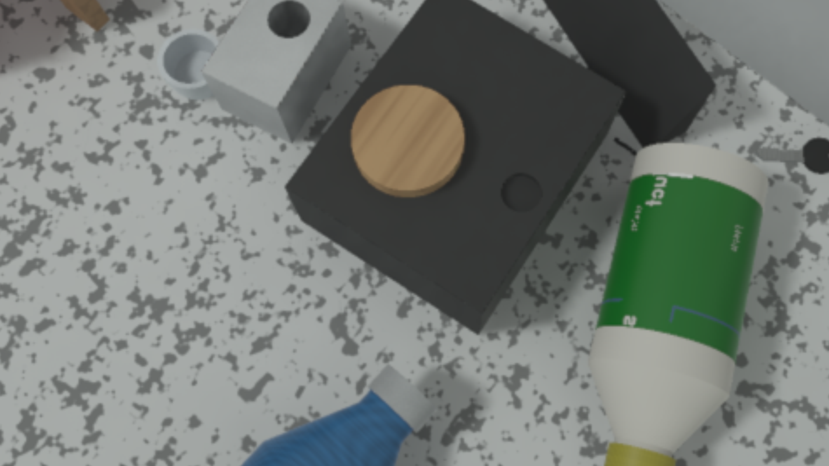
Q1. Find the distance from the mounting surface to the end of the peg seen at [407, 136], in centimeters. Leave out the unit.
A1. 1.0

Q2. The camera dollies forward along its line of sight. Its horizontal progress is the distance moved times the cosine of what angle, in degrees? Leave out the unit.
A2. 75

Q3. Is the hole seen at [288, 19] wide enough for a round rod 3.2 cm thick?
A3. No.

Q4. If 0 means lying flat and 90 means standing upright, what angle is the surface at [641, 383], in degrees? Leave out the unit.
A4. 39

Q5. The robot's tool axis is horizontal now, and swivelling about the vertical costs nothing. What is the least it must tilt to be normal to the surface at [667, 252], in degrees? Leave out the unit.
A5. 68

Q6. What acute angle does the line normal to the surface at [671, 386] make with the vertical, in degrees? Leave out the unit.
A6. 33

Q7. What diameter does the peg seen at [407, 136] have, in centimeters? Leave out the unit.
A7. 5.0

